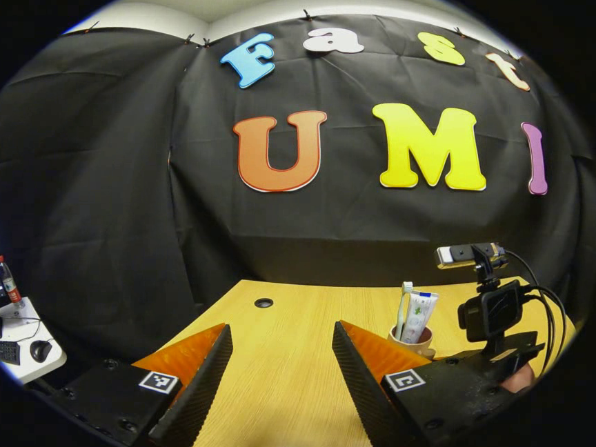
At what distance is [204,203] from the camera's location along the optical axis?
0.624 meters

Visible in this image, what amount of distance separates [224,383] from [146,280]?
43.8 centimetres

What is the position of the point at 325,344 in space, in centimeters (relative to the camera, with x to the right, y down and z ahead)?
(5.4, 25.1, 34.3)

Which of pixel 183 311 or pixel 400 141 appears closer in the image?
pixel 400 141

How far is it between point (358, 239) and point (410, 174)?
0.828ft

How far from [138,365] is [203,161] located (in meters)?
0.661

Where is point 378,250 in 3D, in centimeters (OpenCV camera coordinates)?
(21.2, 7.9, 54.4)

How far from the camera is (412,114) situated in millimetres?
502

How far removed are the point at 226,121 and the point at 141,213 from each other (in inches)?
16.76

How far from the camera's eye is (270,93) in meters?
0.610

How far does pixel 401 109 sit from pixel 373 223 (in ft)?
1.306

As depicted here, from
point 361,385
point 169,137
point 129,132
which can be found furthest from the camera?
point 169,137

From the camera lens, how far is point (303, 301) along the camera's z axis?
1.653 ft

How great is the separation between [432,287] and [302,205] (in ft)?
1.502

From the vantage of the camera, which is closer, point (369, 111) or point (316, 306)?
point (316, 306)

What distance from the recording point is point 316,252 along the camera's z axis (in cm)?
58.2

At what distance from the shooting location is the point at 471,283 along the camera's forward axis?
0.484 metres

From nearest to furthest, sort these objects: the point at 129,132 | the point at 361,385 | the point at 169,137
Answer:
1. the point at 361,385
2. the point at 129,132
3. the point at 169,137

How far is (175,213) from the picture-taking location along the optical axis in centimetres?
62.1

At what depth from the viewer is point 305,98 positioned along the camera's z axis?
58.9 centimetres

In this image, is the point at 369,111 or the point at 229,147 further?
the point at 229,147

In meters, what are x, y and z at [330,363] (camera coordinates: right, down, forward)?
(0.057, 0.264, 0.291)

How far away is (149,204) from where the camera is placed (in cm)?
53.4
